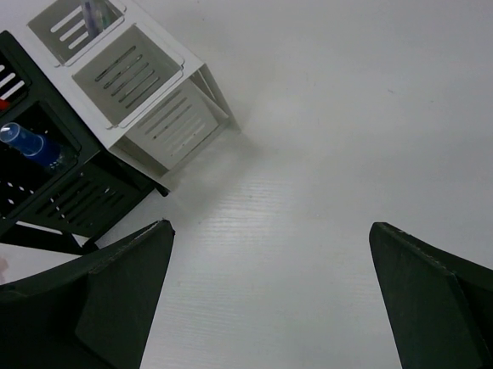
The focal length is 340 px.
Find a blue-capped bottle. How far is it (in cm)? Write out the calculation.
Location: (38, 148)
Edges: (29, 158), (40, 135)
Span in the image = √((40 - 29)² + (158 - 135)²) = 25 px
Real span ≈ 2.1 cm
Depth = focal length · real span / span in the image = 340 · 2.1 / 25 = 28.6 cm
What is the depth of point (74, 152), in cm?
28.8
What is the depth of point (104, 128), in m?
0.27
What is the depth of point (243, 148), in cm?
39.1
